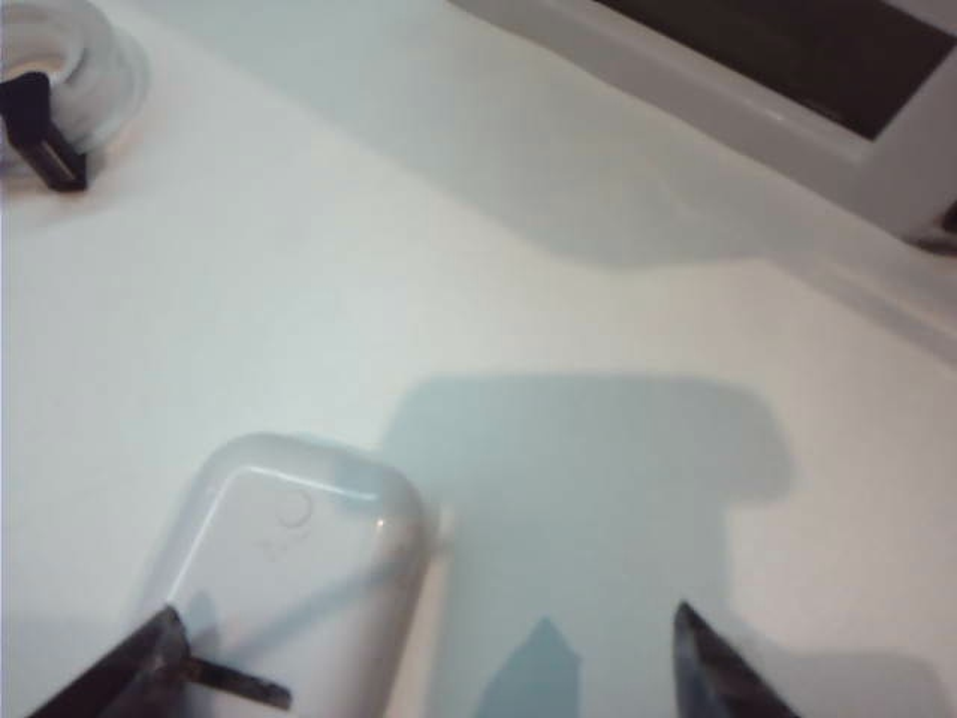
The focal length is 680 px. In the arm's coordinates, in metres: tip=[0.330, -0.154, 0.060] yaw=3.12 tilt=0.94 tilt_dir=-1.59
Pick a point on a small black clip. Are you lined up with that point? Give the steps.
Small black clip: at (35, 135)
Spot straight below the gripper: (439, 643)
Offset right in the image ≈ -0.090 m
Offset up in the image ≈ 0.096 m
Image right, in the arm's axes = (cos(yaw), sin(yaw)) = (cos(3.12), sin(3.12)) = (-1.000, 0.022)
Image up, in the arm's axes = (-sin(yaw), cos(yaw)) = (-0.022, -1.000)
Move = offset right × image right + offset up × image up = -0.090 × (-1.000, 0.022) + 0.096 × (-0.022, -1.000) = (0.088, -0.098) m
Goal = tip + move = (0.330, -0.154) + (0.088, -0.098) = (0.418, -0.252) m
Length of the move = √(0.088² + (-0.098)²) = 0.132 m
Lined up (within 0.02 m)? 0.132 ≥ 0.02, so no
